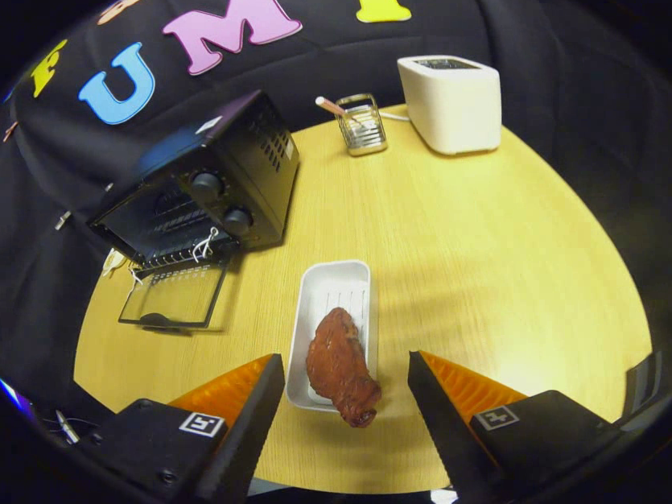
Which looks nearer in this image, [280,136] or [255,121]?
[255,121]

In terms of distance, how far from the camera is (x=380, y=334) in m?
0.241

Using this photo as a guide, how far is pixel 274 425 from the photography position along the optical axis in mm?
204

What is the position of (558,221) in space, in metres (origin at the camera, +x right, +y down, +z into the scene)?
(0.275, -0.044, 0.239)

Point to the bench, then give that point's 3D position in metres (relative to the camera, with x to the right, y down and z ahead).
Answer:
[478,258], at (0.153, 0.007, 0.255)

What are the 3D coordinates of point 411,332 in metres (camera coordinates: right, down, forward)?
(0.071, 0.087, 0.231)

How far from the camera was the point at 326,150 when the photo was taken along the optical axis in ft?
1.777

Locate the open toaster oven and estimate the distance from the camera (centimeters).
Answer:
(196, 185), 25.1 centimeters

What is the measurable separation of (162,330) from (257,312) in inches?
8.08

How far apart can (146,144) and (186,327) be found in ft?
2.579

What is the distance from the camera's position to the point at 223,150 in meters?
0.248

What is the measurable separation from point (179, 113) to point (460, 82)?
2.575 ft

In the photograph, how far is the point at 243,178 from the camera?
0.281m

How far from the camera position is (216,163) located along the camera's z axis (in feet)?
0.814

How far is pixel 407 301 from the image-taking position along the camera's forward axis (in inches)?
10.00

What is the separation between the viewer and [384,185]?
38.9 cm

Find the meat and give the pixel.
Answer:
(340, 366)

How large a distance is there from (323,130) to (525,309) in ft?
2.146

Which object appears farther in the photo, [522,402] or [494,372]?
[494,372]

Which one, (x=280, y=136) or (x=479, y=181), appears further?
(x=280, y=136)
